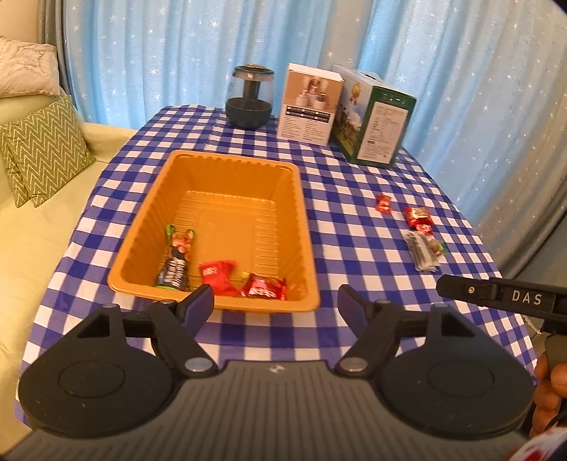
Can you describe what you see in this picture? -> A black gripper reaches over a table with a blue and white checked cloth, which holds an orange tray with a few small packets in it, more packets to the right, and two boxes and a dark glass container near the curtains.
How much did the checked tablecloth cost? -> Can't tell from the photo
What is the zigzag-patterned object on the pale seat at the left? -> A cushion
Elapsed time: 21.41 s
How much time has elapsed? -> 21.41 s
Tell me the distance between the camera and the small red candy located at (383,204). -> ~49 cm
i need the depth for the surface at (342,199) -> ~49 cm
